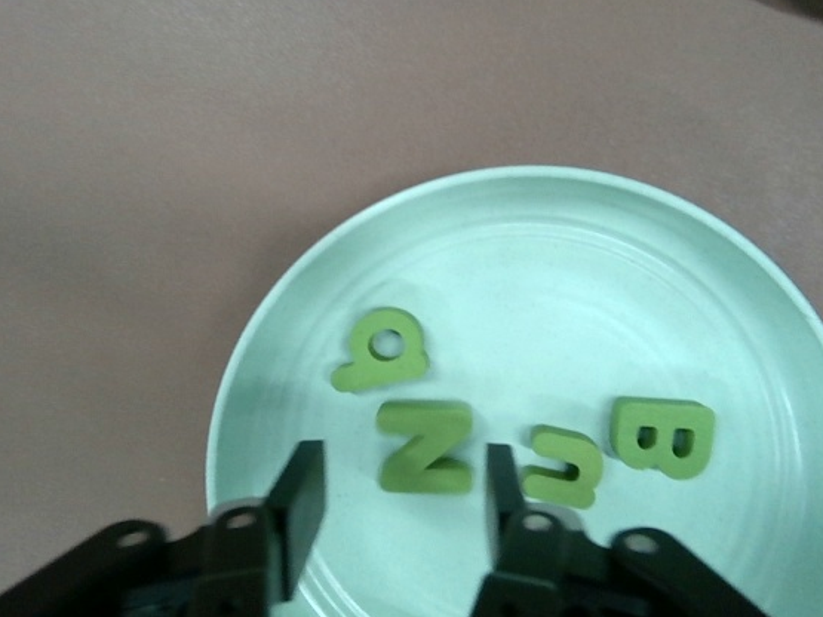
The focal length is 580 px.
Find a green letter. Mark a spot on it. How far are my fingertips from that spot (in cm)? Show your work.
Where the fingertips would meet: at (404, 490), depth ≈ 16.4 cm
Green letter: at (438, 426), depth ≈ 18.8 cm
Forward = object depth - fingertip depth = 18.8 - 16.4 = 2.4 cm
Right of the fingertips ≈ 1.0 cm
Down from the fingertips ≈ -1.2 cm
Total distance = √(forward² + right² + down²) = √(2.4² + 1.0² + (-1.2)²) = 2.9 cm
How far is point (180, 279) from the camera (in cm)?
20.0
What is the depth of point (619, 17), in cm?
18.4
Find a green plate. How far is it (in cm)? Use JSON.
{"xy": [565, 289], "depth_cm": 18.5}
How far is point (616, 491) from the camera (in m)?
0.190
